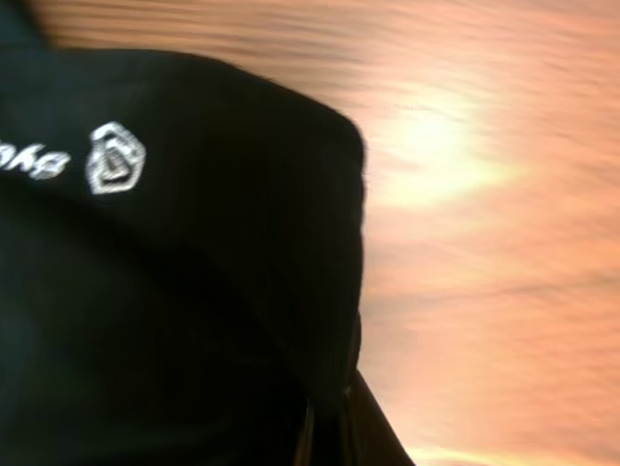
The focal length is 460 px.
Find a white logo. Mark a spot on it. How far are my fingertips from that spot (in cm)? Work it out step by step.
Where the fingertips would meet: pixel (324, 385), depth ~ 9.5 cm
White logo: pixel (117, 159), depth ~ 17.5 cm
Ahead = object depth - fingertip depth = 17.5 - 9.5 = 8.0 cm
Right of the fingertips ~ -8.0 cm
Down from the fingertips ~ -5.8 cm
Straight-line distance = sqrt(ahead**2 + right**2 + down**2) = sqrt(8.0**2 + (-8.0)**2 + (-5.8)**2) = 12.7 cm
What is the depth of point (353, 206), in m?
0.178
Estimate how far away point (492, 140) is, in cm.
17.7
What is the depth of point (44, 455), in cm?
17.5
